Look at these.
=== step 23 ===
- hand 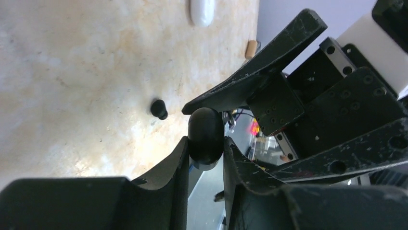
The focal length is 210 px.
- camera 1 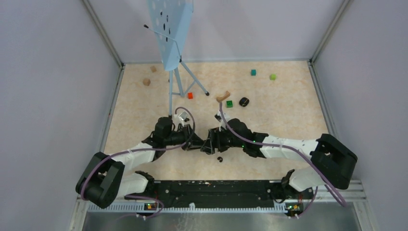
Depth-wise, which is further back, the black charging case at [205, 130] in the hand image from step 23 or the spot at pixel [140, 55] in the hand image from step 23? spot at pixel [140, 55] in the hand image from step 23
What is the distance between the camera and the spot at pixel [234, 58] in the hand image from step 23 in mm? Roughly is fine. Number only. 494
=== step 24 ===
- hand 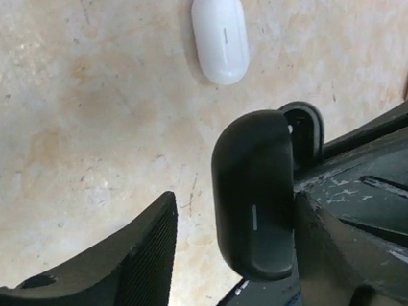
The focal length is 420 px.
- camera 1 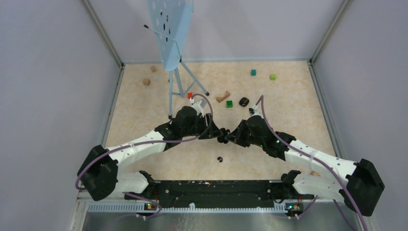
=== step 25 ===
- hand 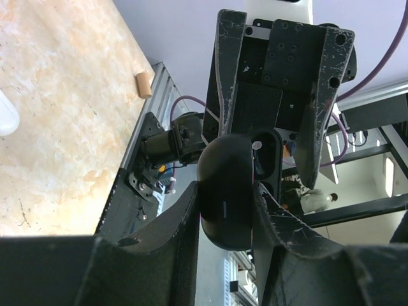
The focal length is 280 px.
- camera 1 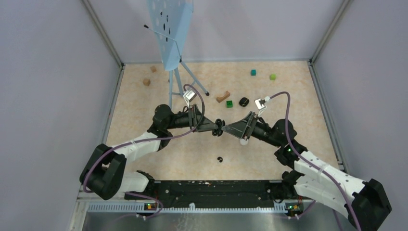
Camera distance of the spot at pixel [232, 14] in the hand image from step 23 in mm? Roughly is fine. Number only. 425
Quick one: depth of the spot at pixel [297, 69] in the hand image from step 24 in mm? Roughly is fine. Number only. 367
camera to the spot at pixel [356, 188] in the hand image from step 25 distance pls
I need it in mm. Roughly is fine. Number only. 4187
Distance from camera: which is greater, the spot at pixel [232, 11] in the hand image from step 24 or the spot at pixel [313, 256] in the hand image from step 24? spot at pixel [232, 11] in the hand image from step 24
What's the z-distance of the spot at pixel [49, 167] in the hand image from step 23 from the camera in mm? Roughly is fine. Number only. 143
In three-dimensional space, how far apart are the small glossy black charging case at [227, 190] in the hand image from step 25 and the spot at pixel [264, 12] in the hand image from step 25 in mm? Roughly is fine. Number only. 167
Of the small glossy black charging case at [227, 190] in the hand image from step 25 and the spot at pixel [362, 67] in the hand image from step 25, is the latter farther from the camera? yes
